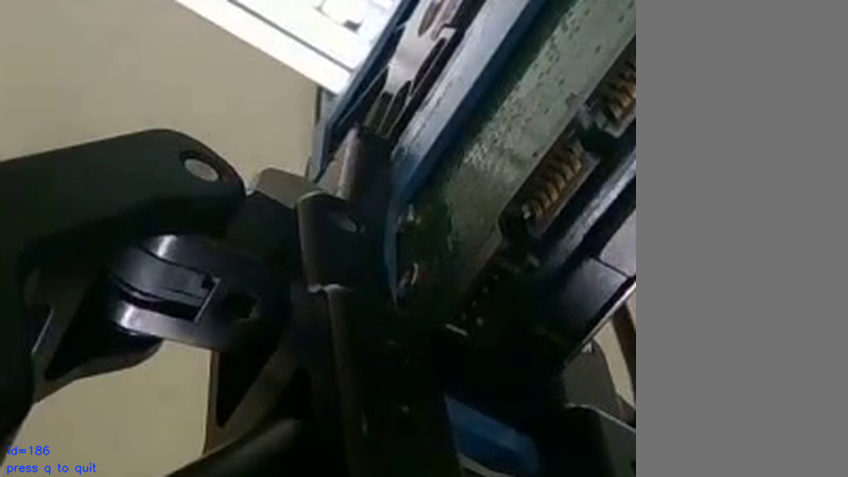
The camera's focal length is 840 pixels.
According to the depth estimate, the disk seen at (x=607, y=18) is 10 centimeters from the camera.
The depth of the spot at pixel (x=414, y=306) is 12 centimeters.
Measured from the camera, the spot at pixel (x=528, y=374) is 11 centimeters away.
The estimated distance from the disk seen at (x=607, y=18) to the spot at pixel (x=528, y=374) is 5 centimeters.
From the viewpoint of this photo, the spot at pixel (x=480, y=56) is 13 centimeters away.
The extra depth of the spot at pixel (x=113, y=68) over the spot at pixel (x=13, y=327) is 130 centimeters.
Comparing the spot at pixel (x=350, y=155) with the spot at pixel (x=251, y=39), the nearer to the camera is the spot at pixel (x=350, y=155).
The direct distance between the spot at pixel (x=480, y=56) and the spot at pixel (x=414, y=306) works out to 4 centimeters.
